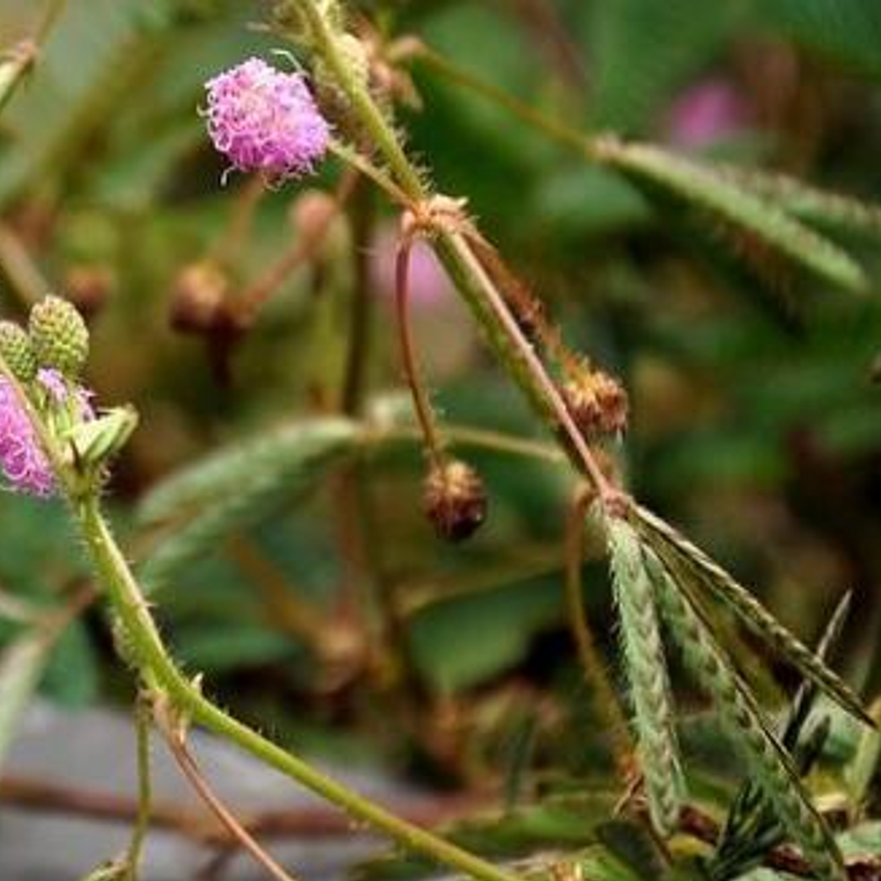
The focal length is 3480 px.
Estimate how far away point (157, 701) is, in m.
0.31
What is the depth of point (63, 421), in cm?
30.7
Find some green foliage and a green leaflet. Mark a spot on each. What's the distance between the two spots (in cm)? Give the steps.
Green foliage: pixel (645, 674), depth ≈ 31.0 cm
Green leaflet: pixel (750, 731), depth ≈ 30.9 cm
Gap in the image plane ≈ 1.0 cm
Depth gap = 31.0 − 30.9 = 0.1 cm
Distance = √(gap in the image plane² + depth gap²) = √(1.0² + 0.1²) = 1.0 cm
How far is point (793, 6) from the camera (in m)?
0.41
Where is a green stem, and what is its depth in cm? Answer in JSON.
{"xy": [233, 728], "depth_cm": 31.1}
